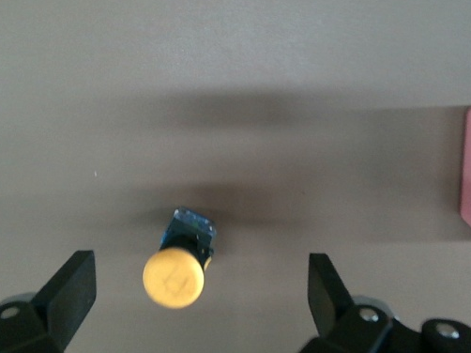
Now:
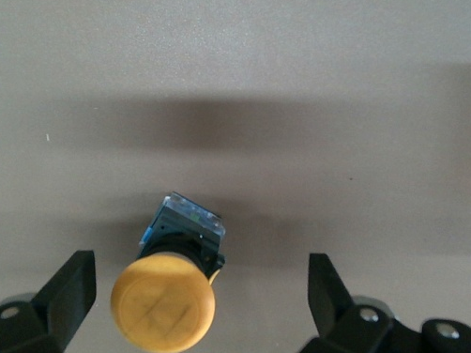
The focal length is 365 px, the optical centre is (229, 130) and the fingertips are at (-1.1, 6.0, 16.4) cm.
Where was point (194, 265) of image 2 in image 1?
[192, 255]
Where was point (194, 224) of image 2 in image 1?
[194, 229]
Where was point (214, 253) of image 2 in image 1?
[207, 247]
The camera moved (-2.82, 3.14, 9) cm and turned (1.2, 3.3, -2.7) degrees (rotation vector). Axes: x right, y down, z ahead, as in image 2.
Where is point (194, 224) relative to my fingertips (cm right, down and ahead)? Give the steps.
In image 1: (194, 229)
Lens distortion: small
Corrected for the turn = (194, 229) rotated by (-1.2, -3.3, 2.7) degrees = (167, 236)
Parallax in x = 167 − 194 = -27 px
Pixels from centre = 167 − 229 = -62 px
Depth = (focal length × move right − pixels from centre × move ahead) ÷ parallax = (365 × (-2.82) − (-62) × 9) ÷ (-27) = (-1029.3 − (-558)) ÷ (-27) = -471.3 ÷ (-27) = 17.5 cm
Right of the camera = (x − centre x) × depth ÷ focal length = (194 − 229) × 17.5 ÷ 365 = -1.7 cm
Down from the camera = (y − centre y) × depth ÷ focal length = (224 − 130) × 17.5 ÷ 365 = 4.5 cm
From the fingertips = (right, down, depth) − fingertips = (-1.7, 4.5, 17.5) − (-1.1, 6.0, 16.4) = (-0.6, -1.5, 1.1) cm
Between the fingers? maybe
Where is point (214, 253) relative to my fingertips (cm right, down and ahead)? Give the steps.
In image 1: (207, 247)
Lens distortion: small
Corrected for the turn = (207, 247) rotated by (-1.2, -3.3, 2.7) degrees = (180, 254)
Parallax in x = 180 − 214 = -34 px
Pixels from centre = 180 − 229 = -49 px
Depth = (focal length × move right − pixels from centre × move ahead) ÷ parallax = (365 × (-2.82) − (-49) × 9) ÷ (-34) = (-1029.3 − (-441)) ÷ (-34) = -588.3 ÷ (-34) = 17.3 cm
Right of the camera = (x − centre x) × depth ÷ focal length = (214 − 229) × 17.3 ÷ 365 = -0.7 cm
Down from the camera = (y − centre y) × depth ÷ focal length = (253 − 130) × 17.3 ÷ 365 = 5.8 cm
From the fingertips = (right, down, depth) − fingertips = (-0.7, 5.8, 17.3) − (-1.1, 6.0, 16.4) = (0.4, -0.2, 0.9) cm
Between the fingers? maybe
